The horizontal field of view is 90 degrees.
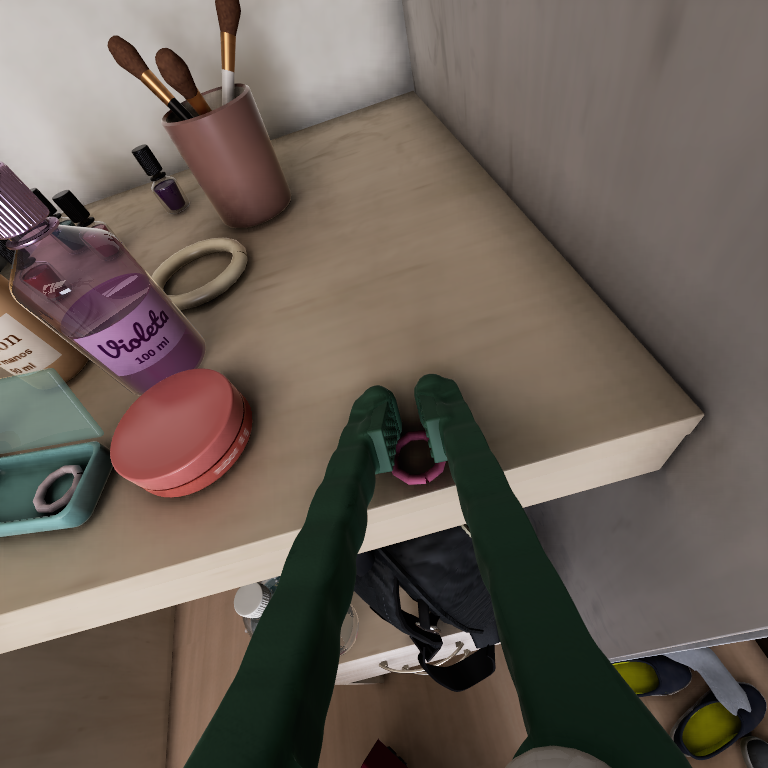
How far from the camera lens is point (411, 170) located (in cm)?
33.5

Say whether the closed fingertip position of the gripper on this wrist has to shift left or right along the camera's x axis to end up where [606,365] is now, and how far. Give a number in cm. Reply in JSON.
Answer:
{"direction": "right", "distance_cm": 9.1}

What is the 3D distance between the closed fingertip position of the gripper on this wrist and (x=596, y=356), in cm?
9.2

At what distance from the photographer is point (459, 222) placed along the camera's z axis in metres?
0.27

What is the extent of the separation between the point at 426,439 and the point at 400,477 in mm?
21

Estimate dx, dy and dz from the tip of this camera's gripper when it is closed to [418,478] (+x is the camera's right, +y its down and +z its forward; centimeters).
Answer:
(0.3, 2.8, -1.4)

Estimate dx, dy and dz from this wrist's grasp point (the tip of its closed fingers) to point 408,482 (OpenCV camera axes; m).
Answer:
(-0.001, 0.030, -0.013)

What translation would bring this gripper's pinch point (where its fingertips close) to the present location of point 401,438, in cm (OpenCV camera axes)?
(-0.3, 1.4, -0.1)

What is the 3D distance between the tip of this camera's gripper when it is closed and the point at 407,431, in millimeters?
12

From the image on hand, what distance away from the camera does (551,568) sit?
0.07 metres

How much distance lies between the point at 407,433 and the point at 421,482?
24 mm

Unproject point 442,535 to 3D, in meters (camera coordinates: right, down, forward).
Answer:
(0.048, 0.124, 0.316)

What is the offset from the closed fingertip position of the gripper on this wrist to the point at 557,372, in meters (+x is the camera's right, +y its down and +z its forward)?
(0.070, -0.016, 0.006)

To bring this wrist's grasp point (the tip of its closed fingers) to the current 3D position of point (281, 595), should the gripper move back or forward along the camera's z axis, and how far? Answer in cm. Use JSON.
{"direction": "back", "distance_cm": 9.5}

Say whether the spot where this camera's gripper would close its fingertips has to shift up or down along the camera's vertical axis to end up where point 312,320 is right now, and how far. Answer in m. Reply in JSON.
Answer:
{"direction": "up", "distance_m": 0.051}

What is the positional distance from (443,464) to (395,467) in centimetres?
2.0

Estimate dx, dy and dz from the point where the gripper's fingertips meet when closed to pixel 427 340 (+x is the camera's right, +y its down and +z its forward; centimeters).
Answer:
(1.3, -3.5, 3.7)

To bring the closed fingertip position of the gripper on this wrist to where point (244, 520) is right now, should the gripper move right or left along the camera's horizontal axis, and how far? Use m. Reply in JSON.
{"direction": "left", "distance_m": 0.072}

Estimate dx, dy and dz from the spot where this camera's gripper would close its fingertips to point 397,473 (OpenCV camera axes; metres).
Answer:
(-0.005, 0.027, -0.011)

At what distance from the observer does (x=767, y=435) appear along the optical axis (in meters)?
0.13
